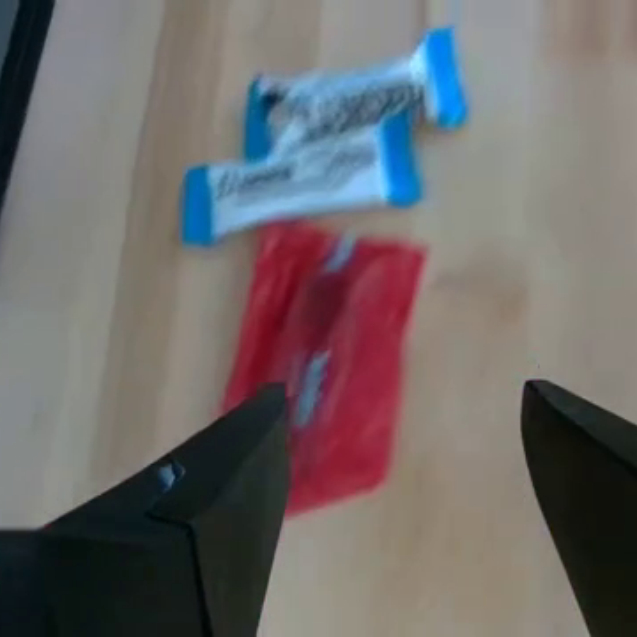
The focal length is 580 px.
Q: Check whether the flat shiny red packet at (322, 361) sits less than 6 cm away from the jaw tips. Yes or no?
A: No
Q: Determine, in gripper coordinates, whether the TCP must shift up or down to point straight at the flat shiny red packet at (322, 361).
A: Down
